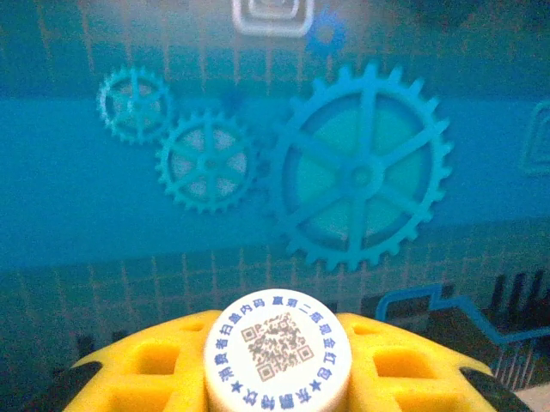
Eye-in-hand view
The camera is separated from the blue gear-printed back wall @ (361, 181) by 0.46 metres.
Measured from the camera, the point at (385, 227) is 0.50 metres away.
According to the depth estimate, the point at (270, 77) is 0.39 metres from the camera.
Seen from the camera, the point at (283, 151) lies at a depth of 0.42 metres.
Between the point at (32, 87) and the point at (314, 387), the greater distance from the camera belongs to the point at (32, 87).
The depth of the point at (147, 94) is 0.36 metres.
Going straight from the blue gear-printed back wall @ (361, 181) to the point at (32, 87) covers 0.40 metres.
